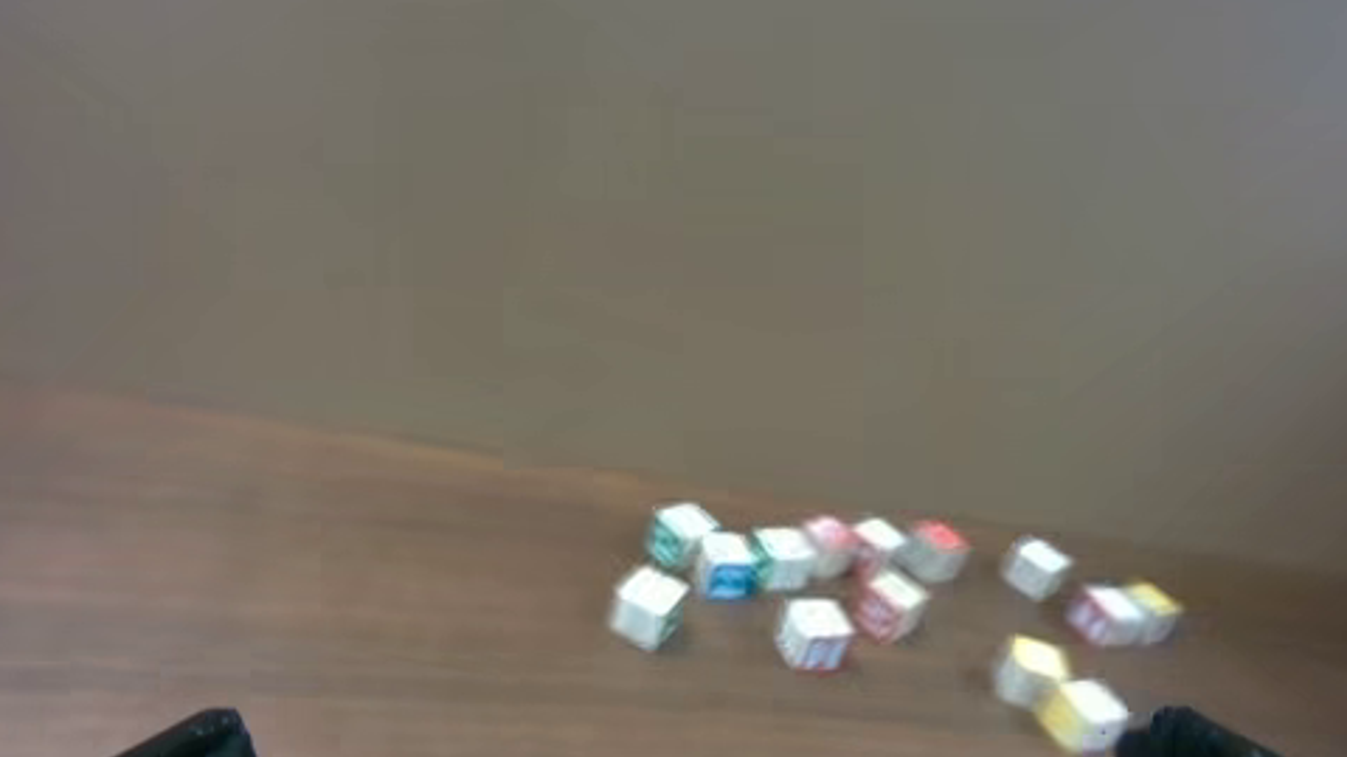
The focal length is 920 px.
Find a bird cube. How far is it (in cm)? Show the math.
Position in the image: (648, 598)
Edges: (630, 639), (663, 574)
Size in the image = √((663 - 630)² + (639 - 574)²) = 73 px
Actual size ≈ 4.2 cm
Distance = focal length × actual size / size in the image = 920 × 4.2 / 73 = 52.9 cm
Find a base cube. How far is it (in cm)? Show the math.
Position in the image: (1084, 713)
Edges: (1057, 742), (1109, 691)
Size in the image = √((1109 - 1057)² + (742 - 691)²) = 73 px
Actual size ≈ 4.3 cm
Distance = focal length × actual size / size in the image = 920 × 4.3 / 73 = 54.2 cm
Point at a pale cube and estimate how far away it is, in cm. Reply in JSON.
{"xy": [1033, 567], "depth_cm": 67.7}
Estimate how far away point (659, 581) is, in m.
0.535
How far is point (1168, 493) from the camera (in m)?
0.765
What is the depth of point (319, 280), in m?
0.589
